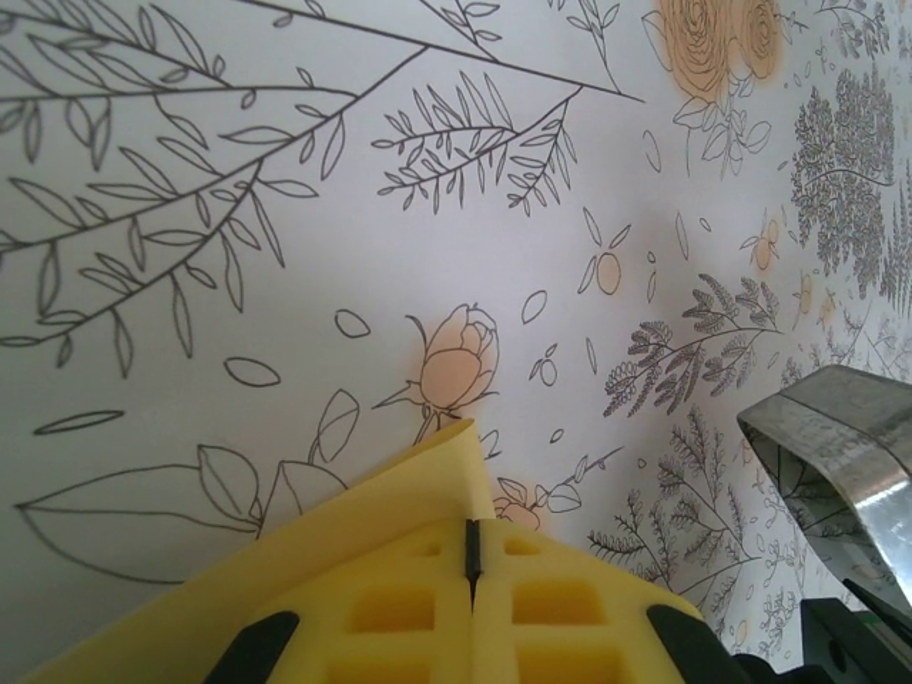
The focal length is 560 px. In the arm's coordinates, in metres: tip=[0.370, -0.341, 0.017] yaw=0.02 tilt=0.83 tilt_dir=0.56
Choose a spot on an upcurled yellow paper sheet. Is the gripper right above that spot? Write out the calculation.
Upcurled yellow paper sheet: pixel (175, 637)
Spot straight below the gripper: (457, 539)
Offset right in the picture: about -0.046 m
Offset up in the picture: about 0.002 m
Picture right, in the arm's axes = (cos(yaw), sin(yaw)) = (cos(0.02), sin(0.02)) = (1.000, 0.020)
Picture up, in the arm's axes = (-sin(yaw), cos(yaw)) = (-0.020, 1.000)
Move = offset right * picture right + offset up * picture up = -0.046 * (1.000, 0.020) + 0.002 * (-0.020, 1.000) = (-0.046, 0.001) m
Goal = tip + move = (0.370, -0.341) + (-0.046, 0.001) = (0.324, -0.340) m
Length of the move = sqrt((-0.046)^2 + 0.001^2) = 0.046 m
Lined up (within 0.02 m)? 0.046 >= 0.02, so no
